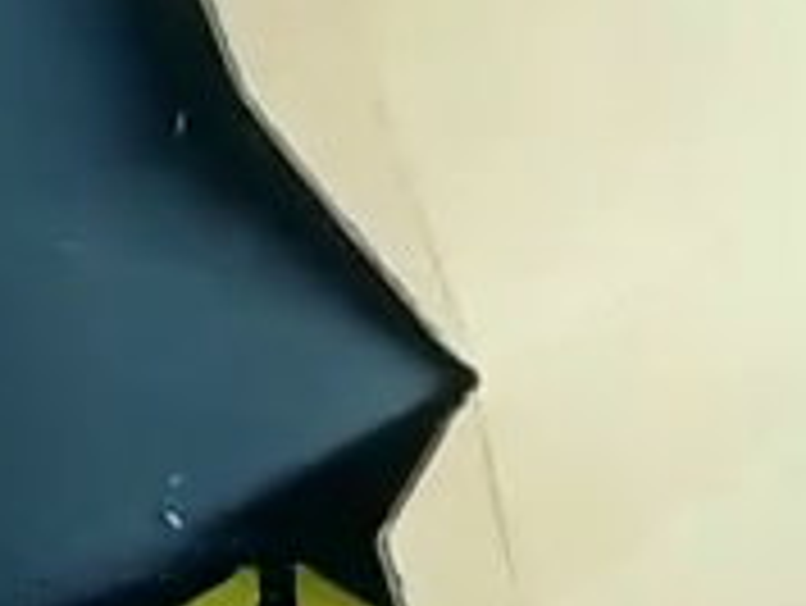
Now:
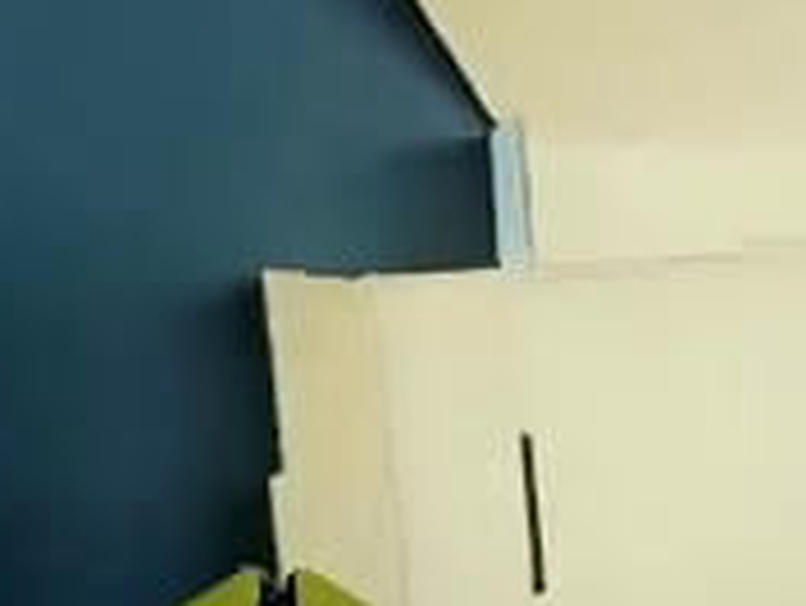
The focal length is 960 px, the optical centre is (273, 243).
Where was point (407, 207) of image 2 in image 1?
hidden
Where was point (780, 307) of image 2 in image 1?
out of view
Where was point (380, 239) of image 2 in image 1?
out of view
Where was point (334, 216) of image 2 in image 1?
out of view
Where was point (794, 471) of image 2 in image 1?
out of view
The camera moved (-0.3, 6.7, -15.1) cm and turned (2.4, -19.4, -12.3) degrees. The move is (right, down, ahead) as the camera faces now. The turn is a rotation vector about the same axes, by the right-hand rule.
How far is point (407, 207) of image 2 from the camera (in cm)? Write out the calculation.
Match in image 1: hidden, so can't triangulate
Estimated depth ≈ 25.8 cm
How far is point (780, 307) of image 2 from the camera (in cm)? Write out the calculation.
Match in image 1: out of view, so can't triangulate
Estimated depth ≈ 28.7 cm
